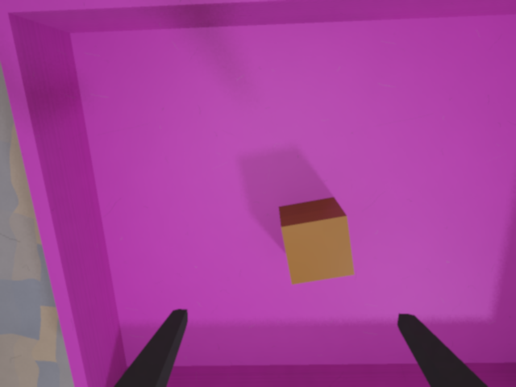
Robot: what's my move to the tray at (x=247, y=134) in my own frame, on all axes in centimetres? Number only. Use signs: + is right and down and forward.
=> [-1.8, -5.4, +7.6]
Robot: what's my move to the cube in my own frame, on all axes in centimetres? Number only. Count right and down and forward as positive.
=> [+1.4, -0.8, +4.6]
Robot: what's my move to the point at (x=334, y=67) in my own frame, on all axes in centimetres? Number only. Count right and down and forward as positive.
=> [+2.4, -8.6, +7.6]
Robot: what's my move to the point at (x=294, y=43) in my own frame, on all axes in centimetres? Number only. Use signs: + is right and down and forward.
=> [+0.4, -9.7, +7.6]
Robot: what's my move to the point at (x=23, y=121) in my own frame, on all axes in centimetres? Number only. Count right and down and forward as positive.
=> [-10.5, -6.2, +3.6]
